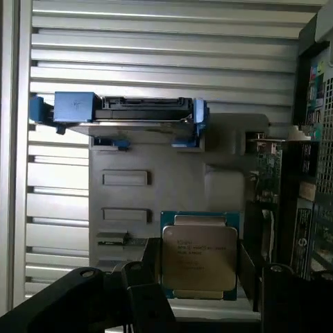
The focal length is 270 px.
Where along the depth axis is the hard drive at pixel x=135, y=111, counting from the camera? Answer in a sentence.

The camera is 184mm from the hard drive at pixel x=135, y=111.

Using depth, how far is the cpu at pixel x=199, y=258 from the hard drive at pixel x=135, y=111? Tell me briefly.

Somewhere around 102mm.

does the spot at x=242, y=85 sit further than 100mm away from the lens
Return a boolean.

True

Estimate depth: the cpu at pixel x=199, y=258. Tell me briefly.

Maybe 137mm.

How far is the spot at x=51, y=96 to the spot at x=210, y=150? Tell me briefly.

Around 210mm, point to point.

